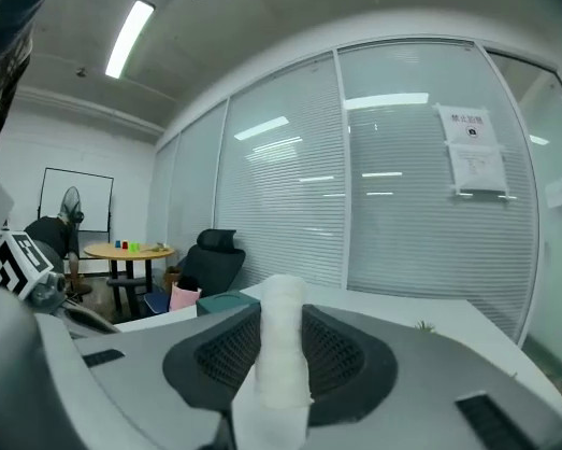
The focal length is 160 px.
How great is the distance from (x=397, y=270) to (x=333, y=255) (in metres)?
0.333

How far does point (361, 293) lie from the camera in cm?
71.5

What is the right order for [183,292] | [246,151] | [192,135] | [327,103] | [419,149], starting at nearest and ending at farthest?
[419,149]
[183,292]
[327,103]
[246,151]
[192,135]

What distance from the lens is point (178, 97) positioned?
2396mm

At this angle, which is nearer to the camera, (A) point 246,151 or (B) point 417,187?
(B) point 417,187

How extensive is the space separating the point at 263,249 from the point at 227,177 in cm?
73.0

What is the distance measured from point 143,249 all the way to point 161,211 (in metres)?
0.894

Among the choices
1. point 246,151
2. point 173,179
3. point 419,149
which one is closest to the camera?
point 419,149

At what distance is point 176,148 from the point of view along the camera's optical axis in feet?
6.760

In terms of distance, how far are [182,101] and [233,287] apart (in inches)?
127.24

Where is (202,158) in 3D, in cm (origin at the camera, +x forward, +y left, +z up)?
(161.1, 86.0, 72.6)

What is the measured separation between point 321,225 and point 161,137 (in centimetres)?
355.1

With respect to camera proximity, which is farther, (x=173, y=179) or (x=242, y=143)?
(x=173, y=179)

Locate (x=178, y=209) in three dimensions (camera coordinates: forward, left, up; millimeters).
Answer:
(1823, 1268, 193)

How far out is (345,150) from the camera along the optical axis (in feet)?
2.746

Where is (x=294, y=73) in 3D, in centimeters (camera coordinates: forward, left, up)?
(106.3, -11.8, 125.8)

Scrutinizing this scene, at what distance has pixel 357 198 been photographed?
0.814 m

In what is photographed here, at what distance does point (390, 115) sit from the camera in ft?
2.361

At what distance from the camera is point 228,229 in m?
1.203

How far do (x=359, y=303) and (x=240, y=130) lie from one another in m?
1.545

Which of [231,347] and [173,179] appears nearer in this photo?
[231,347]

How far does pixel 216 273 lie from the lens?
101.3 centimetres

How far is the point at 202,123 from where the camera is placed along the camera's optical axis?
1718 mm
